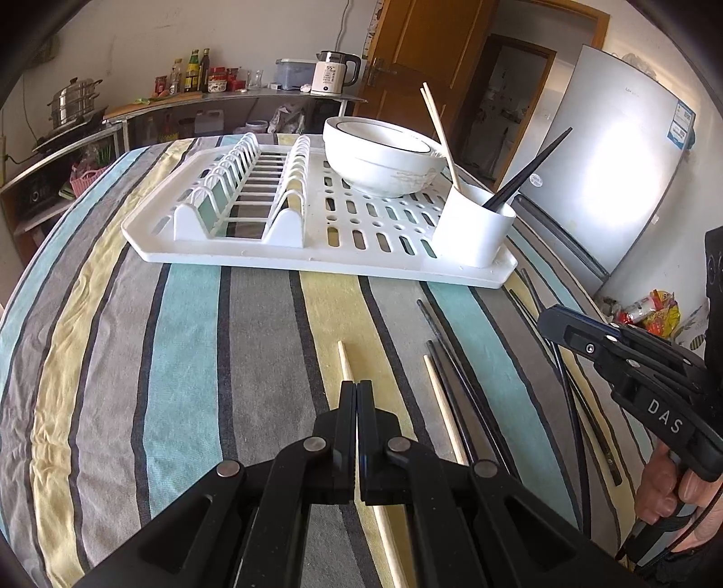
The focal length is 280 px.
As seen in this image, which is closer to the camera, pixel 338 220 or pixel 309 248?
pixel 309 248

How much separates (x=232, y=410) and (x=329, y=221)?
0.19 metres

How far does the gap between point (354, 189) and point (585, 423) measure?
354 millimetres

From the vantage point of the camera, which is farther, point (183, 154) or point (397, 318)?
point (183, 154)

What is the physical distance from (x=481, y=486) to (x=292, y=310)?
15.2 cm

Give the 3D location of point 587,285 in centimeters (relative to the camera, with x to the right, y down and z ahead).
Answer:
(81.9, -11.1, 73.8)

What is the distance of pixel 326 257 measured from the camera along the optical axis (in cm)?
20.7

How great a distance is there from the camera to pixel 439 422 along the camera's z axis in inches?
5.99

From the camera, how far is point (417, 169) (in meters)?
0.26

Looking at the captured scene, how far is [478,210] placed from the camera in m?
0.21

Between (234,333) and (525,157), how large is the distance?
306.9 centimetres

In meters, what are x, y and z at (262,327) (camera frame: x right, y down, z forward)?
(-0.060, 0.007, 0.167)

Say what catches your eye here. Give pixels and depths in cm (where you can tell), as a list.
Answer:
- wooden chopstick (345, 364): 16.3 cm
- fridge (619, 163)

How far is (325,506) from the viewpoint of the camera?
0.11 meters

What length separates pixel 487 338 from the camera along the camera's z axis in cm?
20.8

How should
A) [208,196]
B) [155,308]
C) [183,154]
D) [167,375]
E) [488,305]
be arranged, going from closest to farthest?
[167,375] < [155,308] < [208,196] < [488,305] < [183,154]

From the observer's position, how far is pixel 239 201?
0.24 m

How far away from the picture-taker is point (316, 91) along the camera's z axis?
0.96 m
